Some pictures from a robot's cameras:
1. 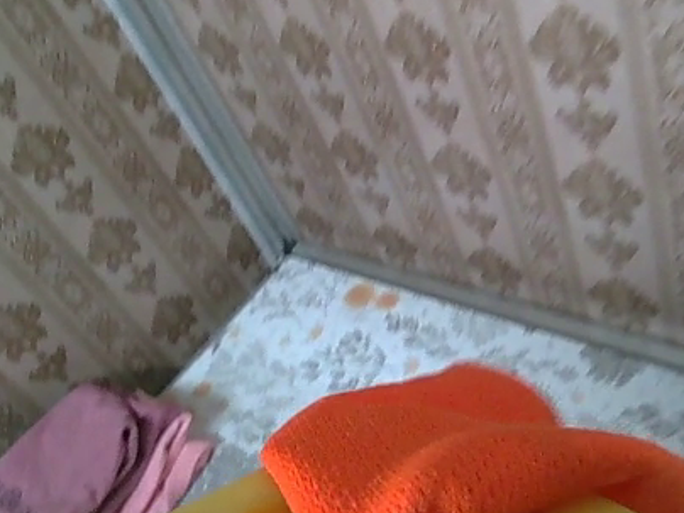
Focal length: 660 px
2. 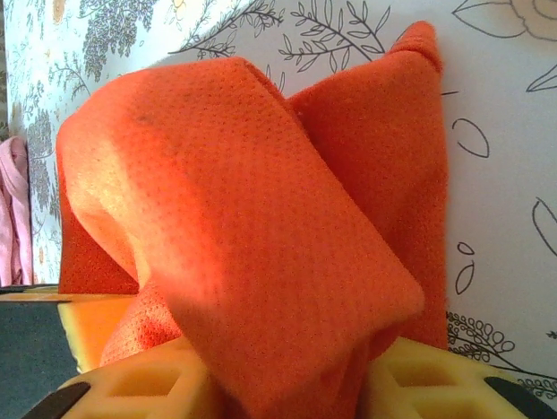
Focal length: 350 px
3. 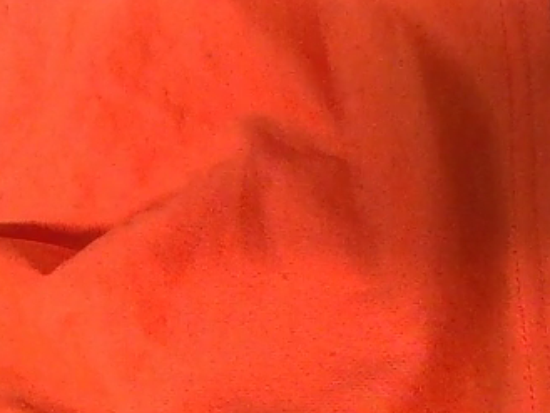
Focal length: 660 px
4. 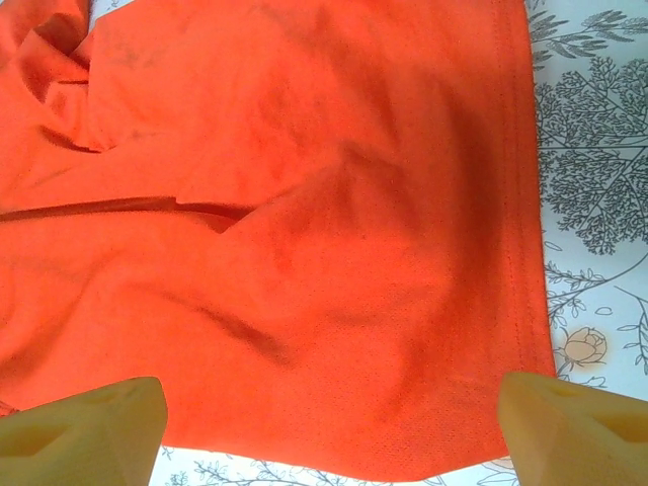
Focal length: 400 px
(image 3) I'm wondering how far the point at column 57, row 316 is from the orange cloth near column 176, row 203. 6.0 centimeters
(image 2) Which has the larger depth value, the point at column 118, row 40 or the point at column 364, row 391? the point at column 118, row 40
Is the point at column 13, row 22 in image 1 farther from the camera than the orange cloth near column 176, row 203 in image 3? yes
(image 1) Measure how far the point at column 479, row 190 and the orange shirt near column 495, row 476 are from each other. 57.2 centimeters
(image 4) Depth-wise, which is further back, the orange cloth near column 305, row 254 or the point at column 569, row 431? the orange cloth near column 305, row 254
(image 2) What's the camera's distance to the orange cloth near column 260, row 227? 6.6 centimeters
